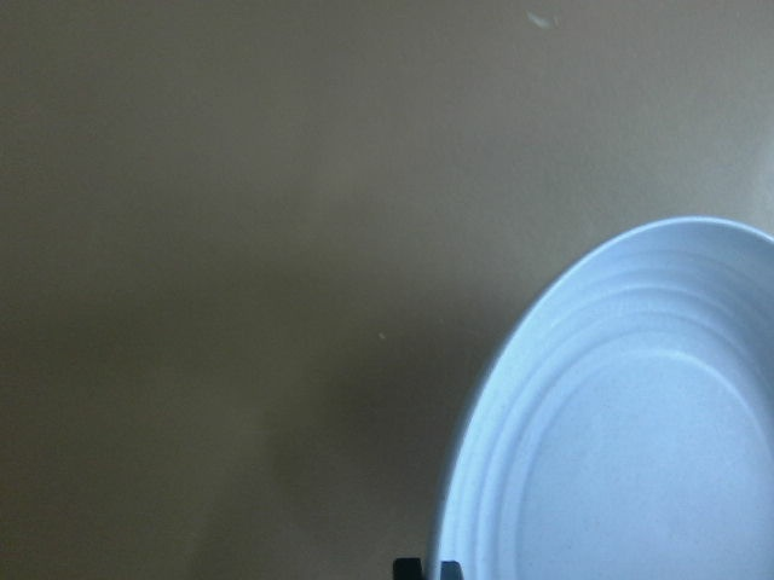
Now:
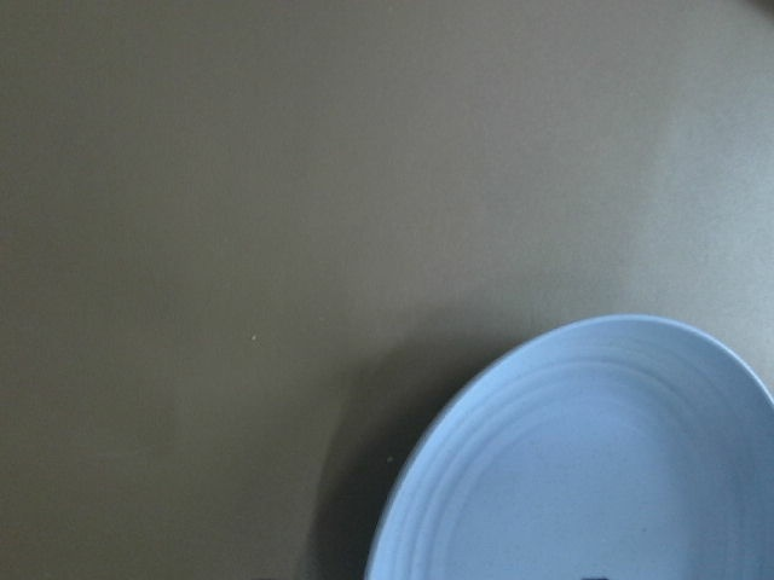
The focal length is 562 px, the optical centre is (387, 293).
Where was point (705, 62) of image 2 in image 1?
out of view
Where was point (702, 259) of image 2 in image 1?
out of view
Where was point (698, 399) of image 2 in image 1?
out of view
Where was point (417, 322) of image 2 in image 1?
hidden
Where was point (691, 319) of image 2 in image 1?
out of view
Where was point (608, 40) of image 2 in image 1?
[707, 57]
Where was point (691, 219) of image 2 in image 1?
out of view
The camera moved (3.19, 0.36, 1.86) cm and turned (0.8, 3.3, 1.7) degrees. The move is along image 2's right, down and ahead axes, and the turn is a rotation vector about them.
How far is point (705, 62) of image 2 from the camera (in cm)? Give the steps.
Same point in image 1: out of view, so can't triangulate
Estimated depth: about 28.0 cm
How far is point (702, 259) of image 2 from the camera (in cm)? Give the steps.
Same point in image 1: out of view, so can't triangulate
Estimated depth: about 27.9 cm
